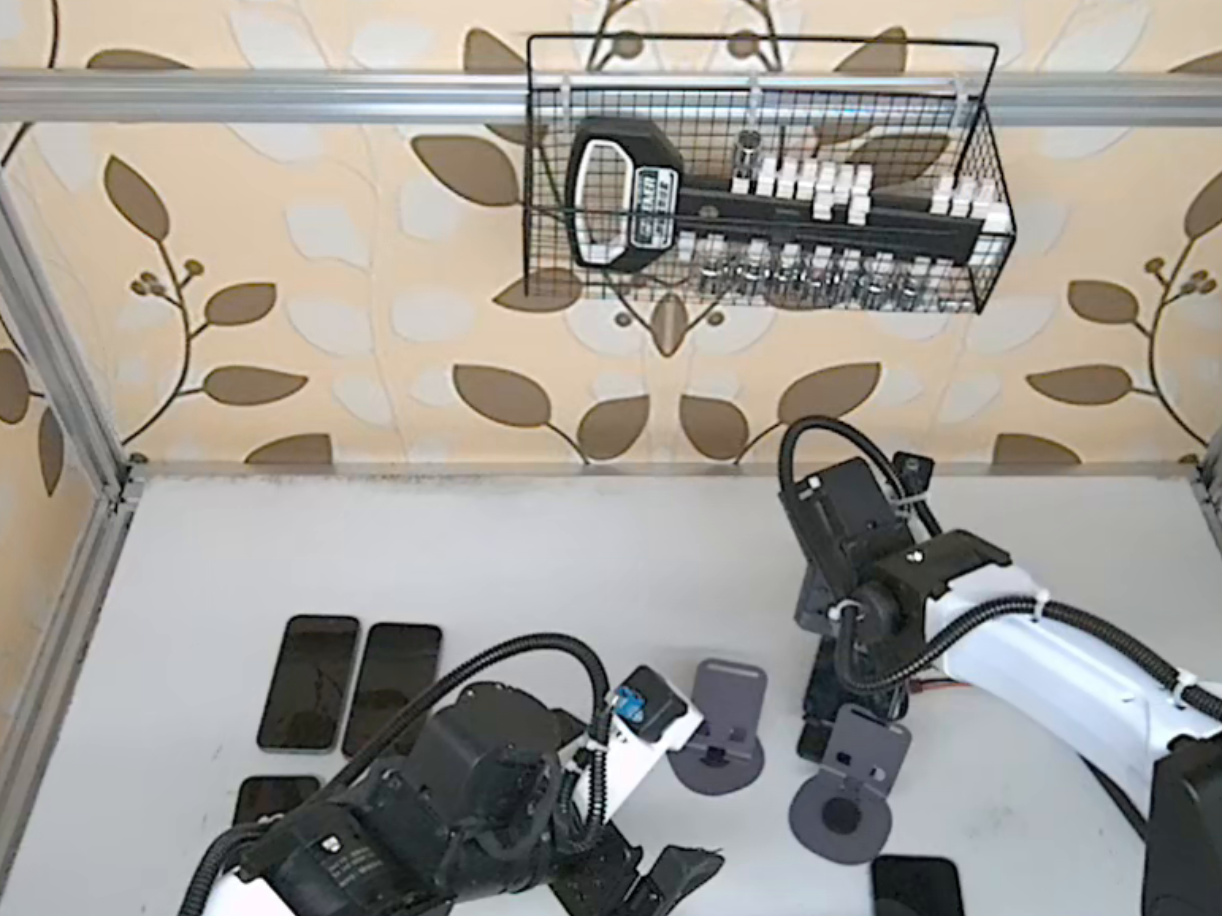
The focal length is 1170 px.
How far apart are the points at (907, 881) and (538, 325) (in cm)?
60.9
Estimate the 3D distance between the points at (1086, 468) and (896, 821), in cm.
51.6
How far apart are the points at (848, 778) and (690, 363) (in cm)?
45.2
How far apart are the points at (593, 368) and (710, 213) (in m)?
0.321
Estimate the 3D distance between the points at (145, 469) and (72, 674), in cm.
27.6
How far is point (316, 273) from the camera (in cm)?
108.4
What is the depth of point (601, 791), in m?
0.625
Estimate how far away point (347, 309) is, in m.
1.115
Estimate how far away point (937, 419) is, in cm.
122.0
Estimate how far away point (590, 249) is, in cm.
91.1
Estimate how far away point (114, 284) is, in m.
1.101
